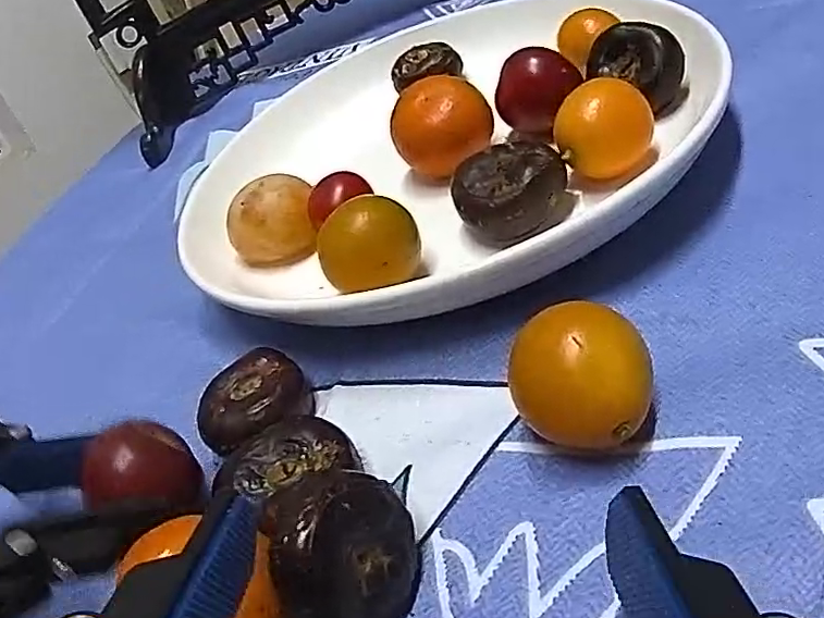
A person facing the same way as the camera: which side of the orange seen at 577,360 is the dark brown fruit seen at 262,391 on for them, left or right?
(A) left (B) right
A
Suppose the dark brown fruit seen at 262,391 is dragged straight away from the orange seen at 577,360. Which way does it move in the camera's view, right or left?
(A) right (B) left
B
